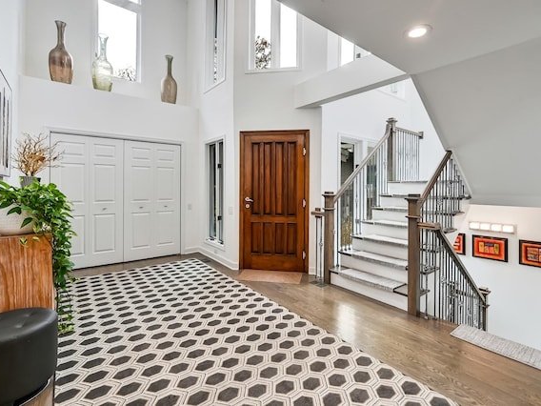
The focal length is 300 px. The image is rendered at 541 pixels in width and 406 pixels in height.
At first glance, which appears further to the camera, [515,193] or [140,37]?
[140,37]

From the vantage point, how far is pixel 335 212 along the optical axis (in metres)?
4.35

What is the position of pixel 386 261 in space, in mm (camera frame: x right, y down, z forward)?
(1469, 741, 3676)

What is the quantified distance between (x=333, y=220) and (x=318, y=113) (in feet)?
5.49

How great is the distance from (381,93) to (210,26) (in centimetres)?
347

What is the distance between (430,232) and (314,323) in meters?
1.66

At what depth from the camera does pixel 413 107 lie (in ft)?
20.5

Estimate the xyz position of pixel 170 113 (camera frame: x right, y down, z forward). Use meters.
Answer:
(-1.83, -1.65, 5.54)

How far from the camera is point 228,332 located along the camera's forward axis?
2.71m

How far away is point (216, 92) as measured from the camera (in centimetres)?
520

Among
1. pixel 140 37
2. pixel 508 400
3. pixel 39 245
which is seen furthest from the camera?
pixel 140 37

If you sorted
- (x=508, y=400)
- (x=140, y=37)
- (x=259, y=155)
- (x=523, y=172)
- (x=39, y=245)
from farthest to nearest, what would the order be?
1. (x=140, y=37)
2. (x=259, y=155)
3. (x=523, y=172)
4. (x=39, y=245)
5. (x=508, y=400)

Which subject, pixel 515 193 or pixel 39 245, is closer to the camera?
pixel 39 245

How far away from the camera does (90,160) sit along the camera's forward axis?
4.86 m

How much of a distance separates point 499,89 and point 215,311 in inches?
135

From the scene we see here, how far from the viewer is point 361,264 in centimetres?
397

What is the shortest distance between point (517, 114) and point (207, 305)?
364cm

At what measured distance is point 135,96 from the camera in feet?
17.8

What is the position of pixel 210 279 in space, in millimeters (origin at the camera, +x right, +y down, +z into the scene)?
(-831, 1080, 4200)

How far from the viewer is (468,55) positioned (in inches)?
92.2

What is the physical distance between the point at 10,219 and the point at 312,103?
361 cm

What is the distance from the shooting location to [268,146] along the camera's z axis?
470 centimetres

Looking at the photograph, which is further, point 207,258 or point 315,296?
point 207,258
